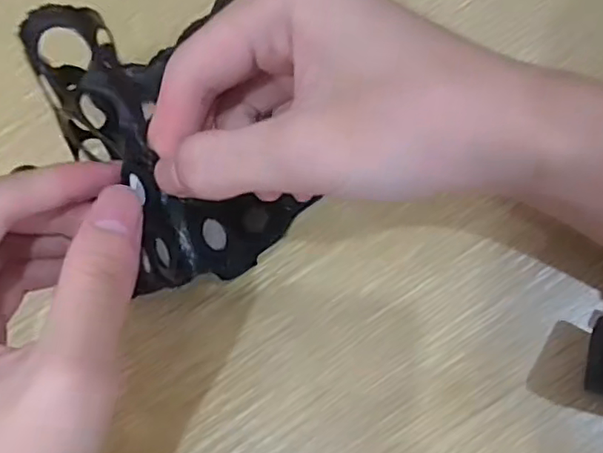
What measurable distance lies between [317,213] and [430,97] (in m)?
0.099

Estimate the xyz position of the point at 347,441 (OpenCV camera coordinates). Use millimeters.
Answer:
(19, 86, 225)

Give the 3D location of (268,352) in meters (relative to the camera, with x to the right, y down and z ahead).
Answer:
(-0.012, 0.052, 0.238)

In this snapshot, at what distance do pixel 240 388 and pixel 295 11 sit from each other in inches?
5.72

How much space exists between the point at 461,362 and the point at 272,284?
0.084m

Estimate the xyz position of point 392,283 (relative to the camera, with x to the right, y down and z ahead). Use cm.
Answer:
(3.8, 2.4, 23.2)

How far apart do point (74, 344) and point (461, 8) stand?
20.4 centimetres

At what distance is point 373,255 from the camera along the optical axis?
0.236 m

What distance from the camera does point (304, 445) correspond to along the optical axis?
0.747 feet

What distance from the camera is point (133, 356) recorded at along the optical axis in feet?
0.822

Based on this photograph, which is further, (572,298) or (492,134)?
(572,298)

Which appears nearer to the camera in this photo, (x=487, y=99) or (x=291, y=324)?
(x=487, y=99)

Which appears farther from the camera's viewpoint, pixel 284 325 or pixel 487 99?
pixel 284 325

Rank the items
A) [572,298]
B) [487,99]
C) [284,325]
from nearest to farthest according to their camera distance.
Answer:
[487,99] < [572,298] < [284,325]

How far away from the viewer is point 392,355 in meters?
0.227

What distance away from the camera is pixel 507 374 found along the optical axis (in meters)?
0.216

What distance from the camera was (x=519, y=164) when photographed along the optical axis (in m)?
0.161

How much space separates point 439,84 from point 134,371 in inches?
6.80

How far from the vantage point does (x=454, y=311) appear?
0.740 ft

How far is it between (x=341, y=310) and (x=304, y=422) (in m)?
0.048

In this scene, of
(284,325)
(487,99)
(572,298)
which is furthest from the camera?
(284,325)

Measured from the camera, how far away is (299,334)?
0.237 m

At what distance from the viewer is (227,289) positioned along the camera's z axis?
24.7 centimetres
